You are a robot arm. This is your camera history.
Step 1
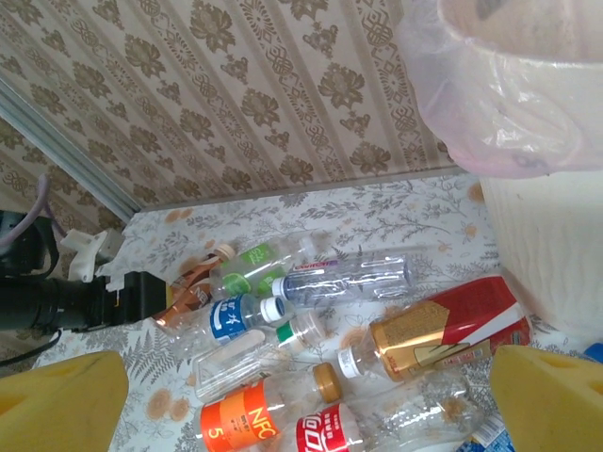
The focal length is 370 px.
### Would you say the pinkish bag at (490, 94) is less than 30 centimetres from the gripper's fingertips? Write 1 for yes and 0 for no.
1

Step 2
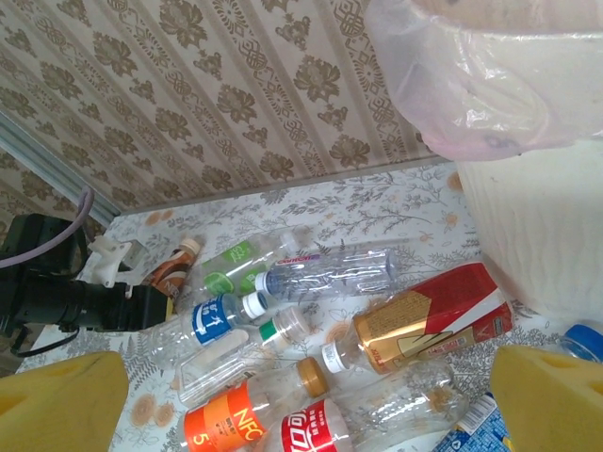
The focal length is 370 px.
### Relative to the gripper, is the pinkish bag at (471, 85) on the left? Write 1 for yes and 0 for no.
0

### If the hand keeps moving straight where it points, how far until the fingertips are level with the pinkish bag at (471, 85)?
13 centimetres

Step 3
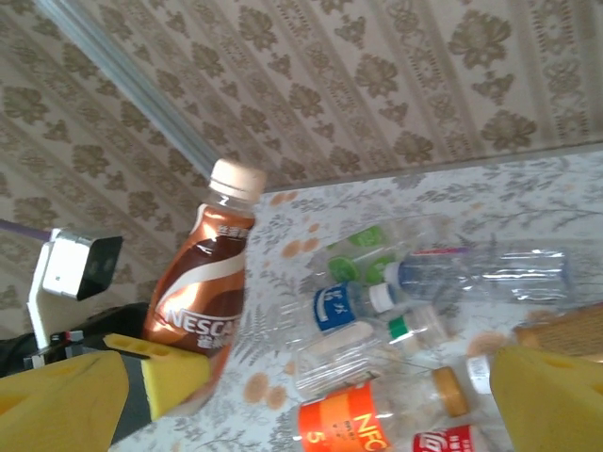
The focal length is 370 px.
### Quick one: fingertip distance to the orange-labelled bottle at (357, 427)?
27 centimetres

